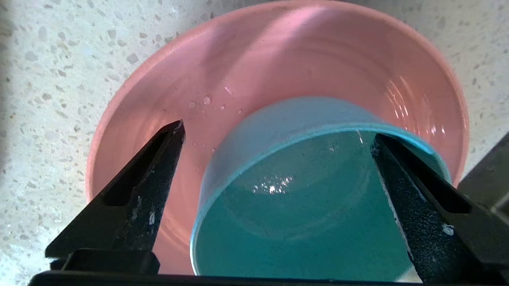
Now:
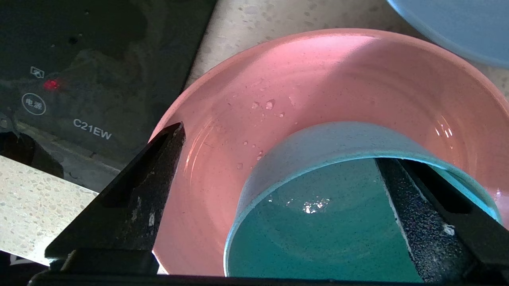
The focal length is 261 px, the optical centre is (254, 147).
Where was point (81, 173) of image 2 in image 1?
out of view
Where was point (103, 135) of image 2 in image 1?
out of view
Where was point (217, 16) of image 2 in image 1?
out of view
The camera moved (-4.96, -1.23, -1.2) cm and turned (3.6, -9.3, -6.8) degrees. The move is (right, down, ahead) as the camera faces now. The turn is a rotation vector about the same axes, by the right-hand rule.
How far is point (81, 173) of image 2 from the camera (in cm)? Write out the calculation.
Match in image 1: out of view, so can't triangulate
Depth by eye ~ 18.1 cm
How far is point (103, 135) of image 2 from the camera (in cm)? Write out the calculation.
Match in image 1: out of view, so can't triangulate
Depth by eye ~ 16.9 cm
